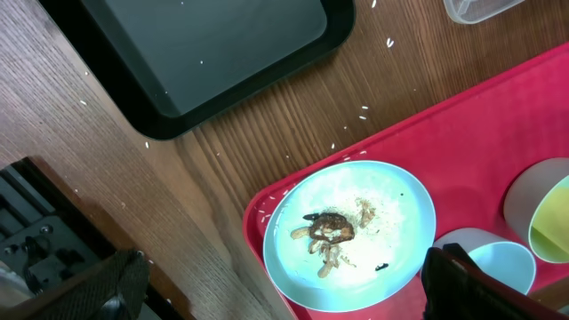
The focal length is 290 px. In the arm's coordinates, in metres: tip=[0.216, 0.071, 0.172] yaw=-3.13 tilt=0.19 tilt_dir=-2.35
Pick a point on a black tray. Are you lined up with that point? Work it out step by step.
Black tray: pixel (163, 114)
Spot straight below the gripper: (258, 133)
Error right in the image ≈ -0.083 m
Error up in the image ≈ 0.020 m
Image right, in the arm's axes = (cos(yaw), sin(yaw)) = (cos(-3.13), sin(-3.13)) = (-1.000, -0.012)
Image up, in the arm's axes = (-sin(yaw), cos(yaw)) = (0.012, -1.000)
Move = error right × image right + error up × image up = -0.083 × (-1.000, -0.012) + 0.020 × (0.012, -1.000) = (0.083, -0.019) m
Target = tip + move = (0.216, 0.071) + (0.083, -0.019) = (0.299, 0.052) m
Length of the move = √(0.083² + (-0.019)²) = 0.085 m
Lined up (within 0.02 m)? 0.085 ≥ 0.02, so no
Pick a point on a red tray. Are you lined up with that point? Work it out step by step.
Red tray: pixel (468, 143)
Spot straight below the gripper: (258, 133)
Error right in the image ≈ 0.221 m
Error up in the image ≈ -0.016 m
Image right, in the arm's axes = (cos(yaw), sin(yaw)) = (cos(-3.13), sin(-3.13)) = (-1.000, -0.012)
Image up, in the arm's axes = (-sin(yaw), cos(yaw)) = (0.012, -1.000)
Move = error right × image right + error up × image up = 0.221 × (-1.000, -0.012) + (-0.016) × (0.012, -1.000) = (-0.221, 0.013) m
Target = tip + move = (0.216, 0.071) + (-0.221, 0.013) = (-0.005, 0.084) m
Length of the move = √((-0.221)² + 0.013²) = 0.221 m
Lined up (within 0.02 m)? 0.221 ≥ 0.02, so no
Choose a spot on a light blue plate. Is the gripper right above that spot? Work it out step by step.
Light blue plate: pixel (329, 294)
Spot straight below the gripper: (258, 133)
Error right in the image ≈ 0.076 m
Error up in the image ≈ -0.190 m
Image right, in the arm's axes = (cos(yaw), sin(yaw)) = (cos(-3.13), sin(-3.13)) = (-1.000, -0.012)
Image up, in the arm's axes = (-sin(yaw), cos(yaw)) = (0.012, -1.000)
Move = error right × image right + error up × image up = 0.076 × (-1.000, -0.012) + (-0.190) × (0.012, -1.000) = (-0.078, 0.189) m
Target = tip + move = (0.216, 0.071) + (-0.078, 0.189) = (0.138, 0.260) m
Length of the move = √((-0.078)² + 0.189²) = 0.204 m
Lined up (within 0.02 m)? 0.204 ≥ 0.02, so no
